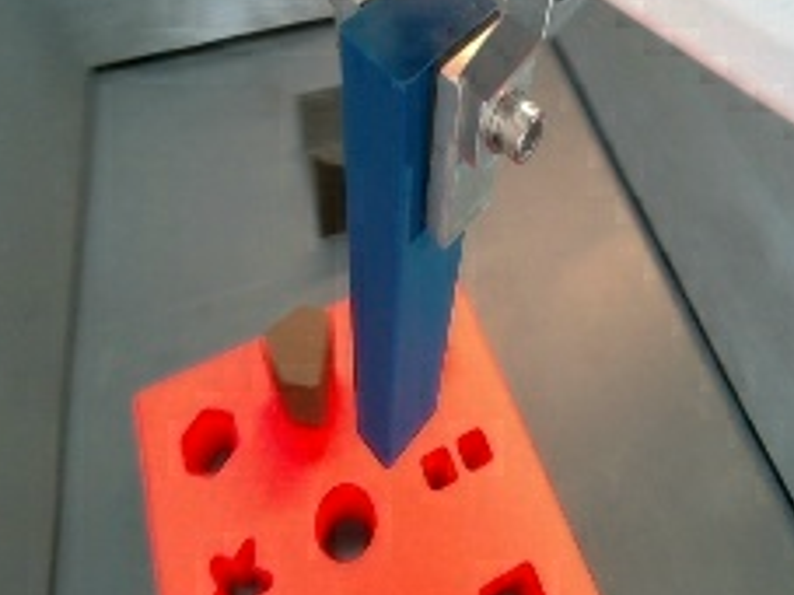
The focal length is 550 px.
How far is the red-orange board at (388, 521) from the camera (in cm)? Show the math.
Physical size ≈ 23.8 cm
Edges: (156, 550), (555, 501)
Size in the image = √((555 - 156)² + (550 - 501)²) = 402 px
Depth = focal length × physical size / size in the image = 550 × 23.8 / 402 = 32.6 cm
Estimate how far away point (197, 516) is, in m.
0.327
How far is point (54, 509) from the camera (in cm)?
37.4
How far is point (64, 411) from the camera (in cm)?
40.9
